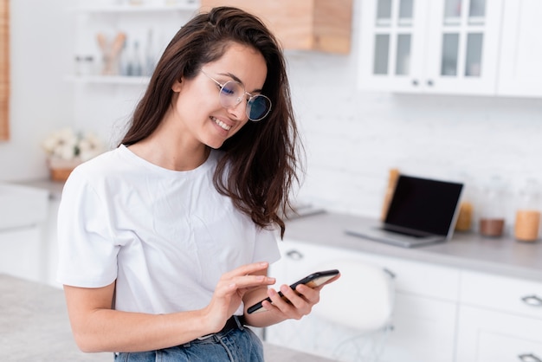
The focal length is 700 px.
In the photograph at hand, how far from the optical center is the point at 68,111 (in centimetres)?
461

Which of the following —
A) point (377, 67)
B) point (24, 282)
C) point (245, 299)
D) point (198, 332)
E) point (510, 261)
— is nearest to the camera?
point (198, 332)

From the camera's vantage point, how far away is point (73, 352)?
69.7 inches

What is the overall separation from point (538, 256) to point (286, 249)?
1106 millimetres

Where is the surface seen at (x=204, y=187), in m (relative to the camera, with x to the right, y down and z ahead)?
(-0.15, 0.01, 1.58)

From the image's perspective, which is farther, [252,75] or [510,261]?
[510,261]

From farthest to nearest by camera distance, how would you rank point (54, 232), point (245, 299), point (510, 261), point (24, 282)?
point (54, 232) > point (510, 261) > point (24, 282) > point (245, 299)

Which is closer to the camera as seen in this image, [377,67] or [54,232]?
[377,67]

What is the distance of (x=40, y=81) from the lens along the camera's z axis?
4.36 m

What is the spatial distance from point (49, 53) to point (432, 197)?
2.60m

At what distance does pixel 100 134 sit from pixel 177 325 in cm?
346

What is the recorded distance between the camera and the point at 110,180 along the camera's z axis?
4.58ft

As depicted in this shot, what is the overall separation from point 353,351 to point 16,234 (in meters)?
1.93

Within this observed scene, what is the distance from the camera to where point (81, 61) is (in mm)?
4406

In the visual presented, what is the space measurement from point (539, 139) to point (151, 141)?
2.24 meters

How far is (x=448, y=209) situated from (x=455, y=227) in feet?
0.71

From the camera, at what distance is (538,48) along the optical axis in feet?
9.29

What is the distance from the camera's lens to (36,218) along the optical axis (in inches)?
151

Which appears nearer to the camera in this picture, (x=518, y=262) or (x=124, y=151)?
(x=124, y=151)

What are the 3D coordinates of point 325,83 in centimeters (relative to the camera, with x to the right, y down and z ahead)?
(30, -53, 379)

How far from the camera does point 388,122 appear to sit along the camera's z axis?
11.8 feet

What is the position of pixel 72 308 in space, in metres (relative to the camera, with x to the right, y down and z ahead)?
(-0.38, 0.25, 1.34)

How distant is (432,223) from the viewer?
320cm
